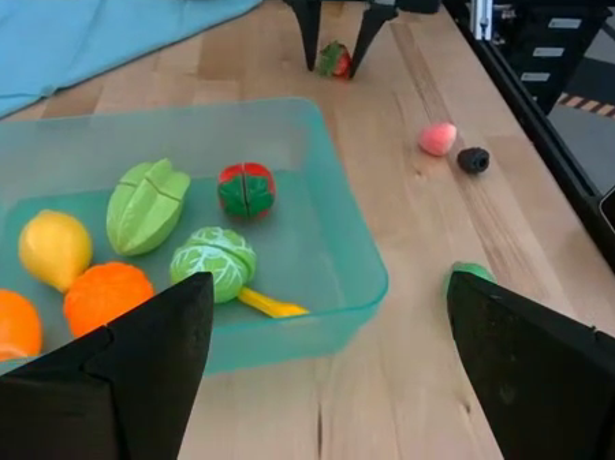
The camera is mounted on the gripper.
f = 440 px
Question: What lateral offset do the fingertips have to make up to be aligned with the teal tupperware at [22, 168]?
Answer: 0.209m left, roughly.

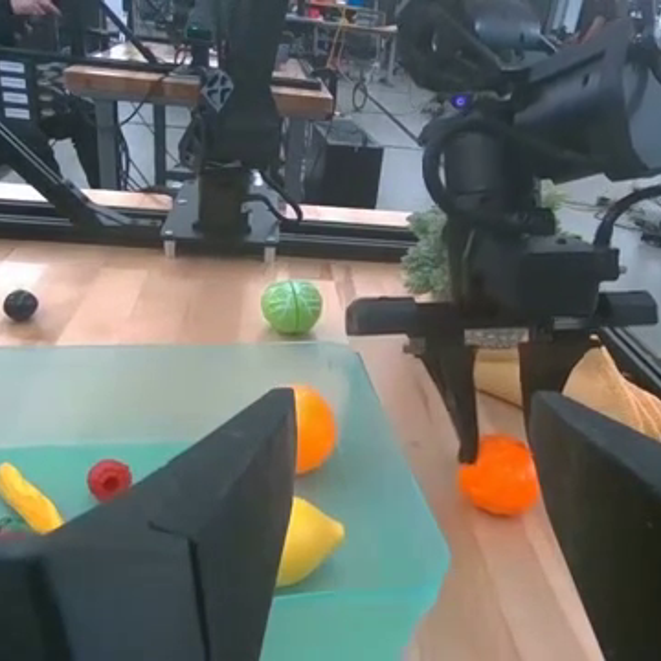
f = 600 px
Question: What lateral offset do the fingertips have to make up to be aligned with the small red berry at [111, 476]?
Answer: 0.142m left, roughly.

